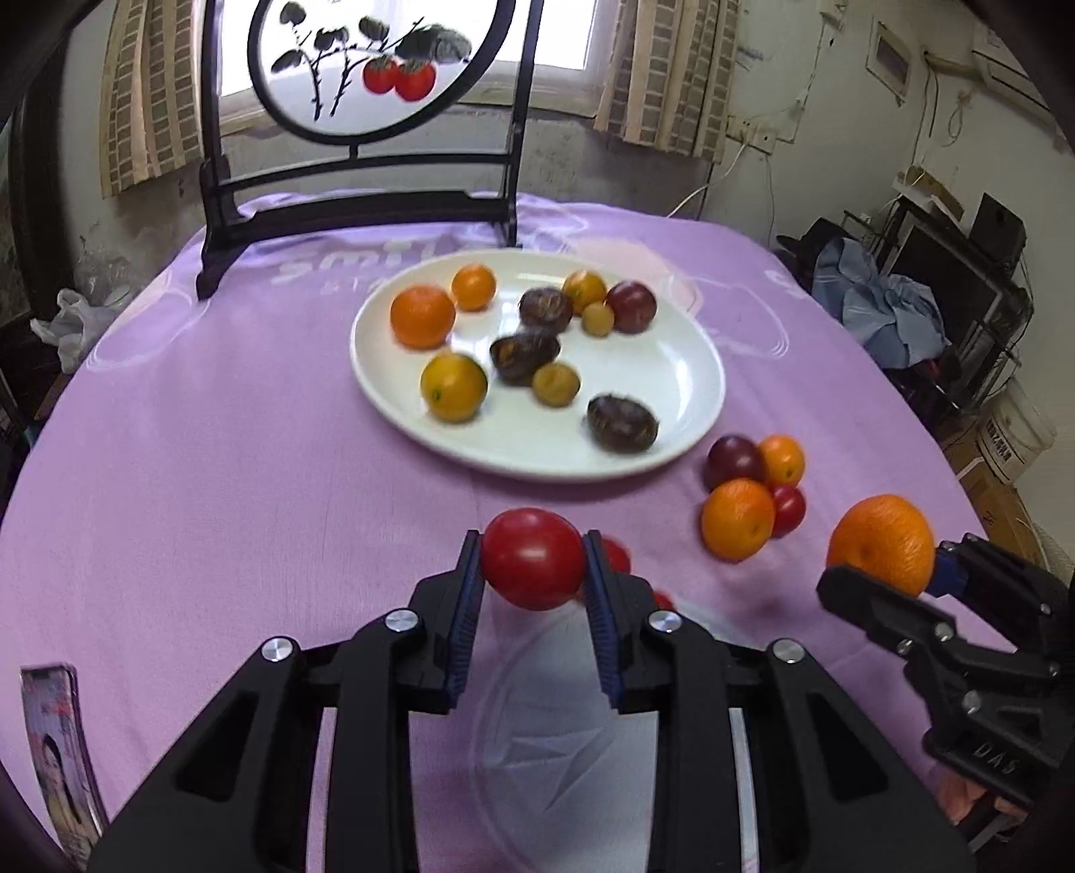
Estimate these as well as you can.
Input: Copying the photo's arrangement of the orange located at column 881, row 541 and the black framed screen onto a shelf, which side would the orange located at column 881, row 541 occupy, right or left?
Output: Right.
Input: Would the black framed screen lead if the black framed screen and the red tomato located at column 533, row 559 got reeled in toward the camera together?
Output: No.
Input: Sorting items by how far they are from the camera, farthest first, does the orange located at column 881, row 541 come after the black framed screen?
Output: Yes.
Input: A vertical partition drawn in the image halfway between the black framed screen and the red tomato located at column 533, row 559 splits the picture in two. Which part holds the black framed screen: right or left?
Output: Left.
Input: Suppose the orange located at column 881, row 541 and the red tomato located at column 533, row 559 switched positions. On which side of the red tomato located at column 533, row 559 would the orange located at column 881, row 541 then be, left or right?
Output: Left.
